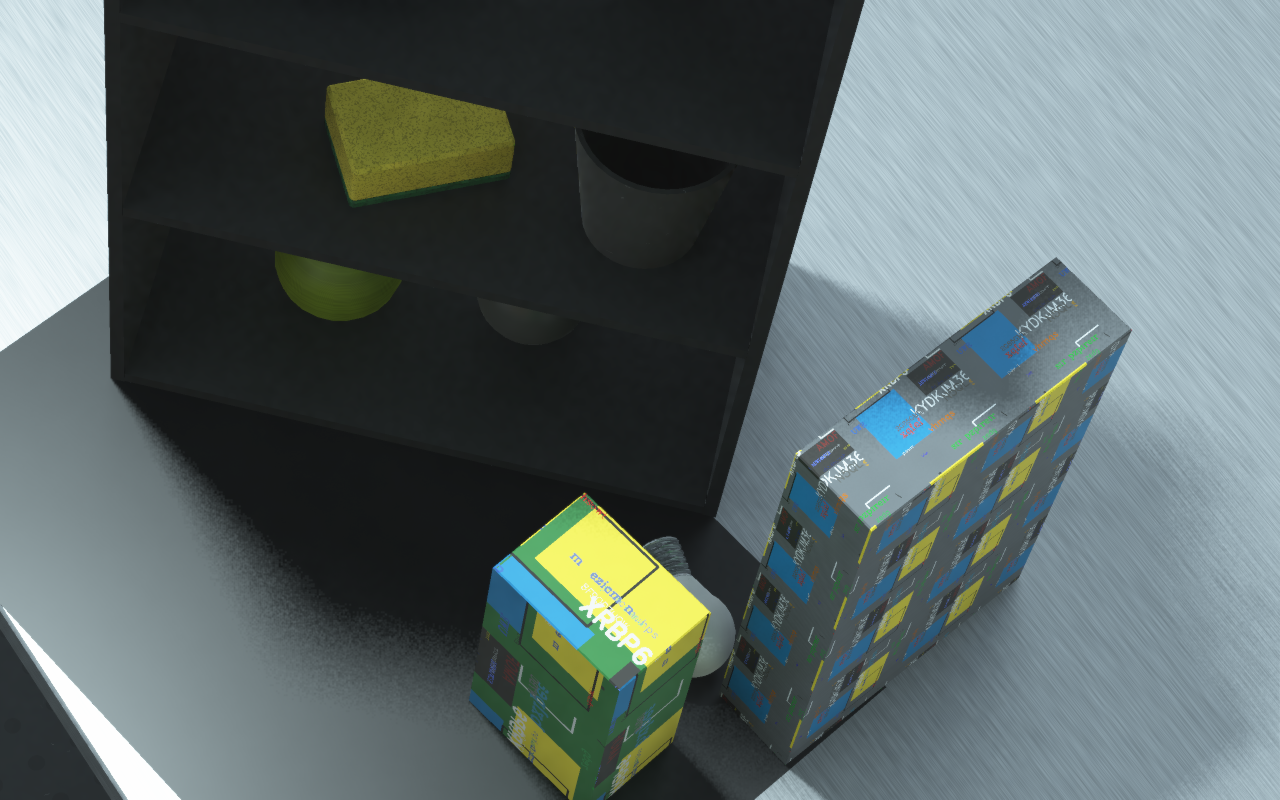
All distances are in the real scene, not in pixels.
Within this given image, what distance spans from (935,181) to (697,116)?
463 millimetres

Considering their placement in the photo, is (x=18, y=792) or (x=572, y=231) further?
(x=18, y=792)

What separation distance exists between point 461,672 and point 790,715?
18.8 cm

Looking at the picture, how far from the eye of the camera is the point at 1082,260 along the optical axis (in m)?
2.21

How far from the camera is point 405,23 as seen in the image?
179.8cm

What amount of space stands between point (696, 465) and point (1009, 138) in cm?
31.6

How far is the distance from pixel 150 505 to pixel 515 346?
0.765 ft

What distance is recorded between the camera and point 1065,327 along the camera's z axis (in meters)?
1.85

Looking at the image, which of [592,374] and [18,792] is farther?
[18,792]

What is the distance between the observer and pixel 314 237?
1939 millimetres

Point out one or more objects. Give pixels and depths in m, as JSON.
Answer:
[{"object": "box", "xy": [918, 507], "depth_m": 1.810}]

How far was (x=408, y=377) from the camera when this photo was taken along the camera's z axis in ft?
6.92

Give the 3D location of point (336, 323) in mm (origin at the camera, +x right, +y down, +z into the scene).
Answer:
(-176, -44, 2120)

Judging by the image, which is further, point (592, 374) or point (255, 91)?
point (592, 374)

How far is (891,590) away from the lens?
6.227 ft

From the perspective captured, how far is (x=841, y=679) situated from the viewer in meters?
1.97

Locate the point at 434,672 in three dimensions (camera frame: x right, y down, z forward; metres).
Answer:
(-0.114, 0.151, 2.026)

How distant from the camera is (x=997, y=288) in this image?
219.5 cm
